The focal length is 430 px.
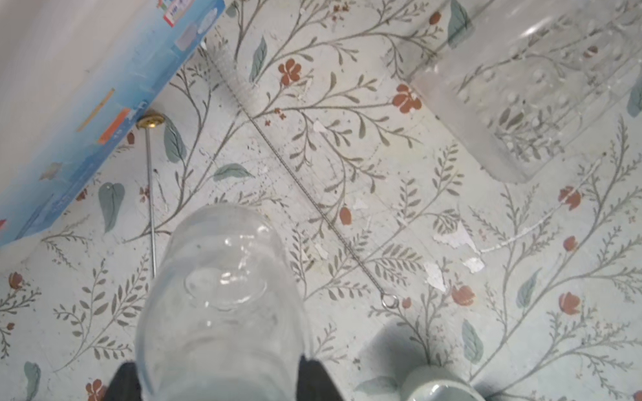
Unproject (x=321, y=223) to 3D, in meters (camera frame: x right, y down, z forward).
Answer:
(-0.002, 0.013, 0.292)

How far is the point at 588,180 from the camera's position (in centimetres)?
29.8

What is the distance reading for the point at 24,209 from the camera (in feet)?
0.665

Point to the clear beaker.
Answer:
(221, 327)

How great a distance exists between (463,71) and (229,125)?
149mm

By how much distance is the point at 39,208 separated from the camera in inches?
8.68

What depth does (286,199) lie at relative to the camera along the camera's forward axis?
0.952 ft

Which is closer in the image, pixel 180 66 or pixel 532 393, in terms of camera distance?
pixel 180 66

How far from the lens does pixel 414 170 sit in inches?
11.53

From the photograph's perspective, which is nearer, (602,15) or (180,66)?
(180,66)

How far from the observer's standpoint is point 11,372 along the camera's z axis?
0.946ft

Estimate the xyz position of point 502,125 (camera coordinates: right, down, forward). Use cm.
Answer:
(10.5, -4.5, 29.2)

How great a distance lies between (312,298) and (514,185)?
13.7cm

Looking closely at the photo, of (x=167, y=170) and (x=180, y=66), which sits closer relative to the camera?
(x=180, y=66)

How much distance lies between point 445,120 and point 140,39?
0.191 m

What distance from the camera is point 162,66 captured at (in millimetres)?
229

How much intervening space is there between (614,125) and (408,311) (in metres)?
0.156

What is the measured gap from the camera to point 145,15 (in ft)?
0.548
